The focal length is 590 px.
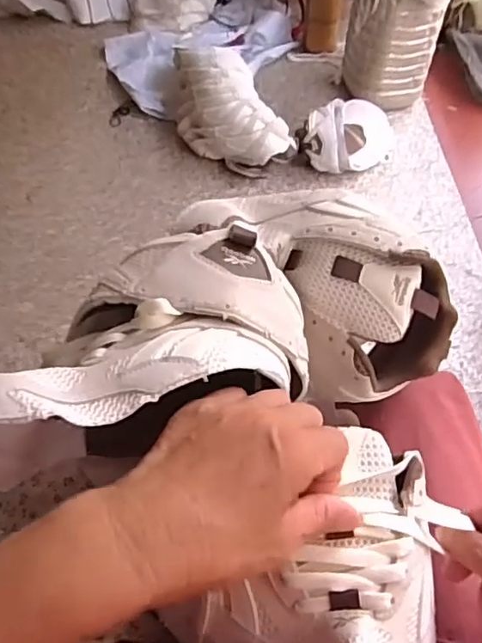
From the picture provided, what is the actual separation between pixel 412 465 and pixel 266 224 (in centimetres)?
20.3

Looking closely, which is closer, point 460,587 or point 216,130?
point 460,587

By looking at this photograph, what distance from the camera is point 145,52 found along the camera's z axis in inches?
59.05

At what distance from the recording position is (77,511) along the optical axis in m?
0.236

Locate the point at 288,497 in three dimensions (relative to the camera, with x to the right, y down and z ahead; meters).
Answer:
(0.021, 0.077, 0.251)

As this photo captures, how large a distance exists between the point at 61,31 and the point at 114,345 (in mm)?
1556

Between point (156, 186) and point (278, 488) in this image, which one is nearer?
point (278, 488)

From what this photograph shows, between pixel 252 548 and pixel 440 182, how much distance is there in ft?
3.957

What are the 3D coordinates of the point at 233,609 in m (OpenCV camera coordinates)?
(-0.004, 0.155, 0.310)

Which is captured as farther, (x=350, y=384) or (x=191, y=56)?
(x=191, y=56)

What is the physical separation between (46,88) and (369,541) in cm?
144.2

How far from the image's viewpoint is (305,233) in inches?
16.53

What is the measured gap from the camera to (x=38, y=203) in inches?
48.47

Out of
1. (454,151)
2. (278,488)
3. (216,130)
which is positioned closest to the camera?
(278,488)

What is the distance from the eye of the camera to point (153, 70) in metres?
1.460

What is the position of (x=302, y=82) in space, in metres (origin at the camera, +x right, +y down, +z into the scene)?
(0.158, -0.602, 1.511)

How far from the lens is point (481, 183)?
1308 mm

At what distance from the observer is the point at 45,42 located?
1.594m

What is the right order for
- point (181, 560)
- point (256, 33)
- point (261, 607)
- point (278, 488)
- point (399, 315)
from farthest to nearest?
point (256, 33) > point (399, 315) > point (261, 607) > point (278, 488) > point (181, 560)

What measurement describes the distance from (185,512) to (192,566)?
2.0 cm

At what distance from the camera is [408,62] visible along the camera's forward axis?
1.348 m

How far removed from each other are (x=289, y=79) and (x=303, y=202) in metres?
1.191

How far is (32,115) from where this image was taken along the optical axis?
1404 millimetres
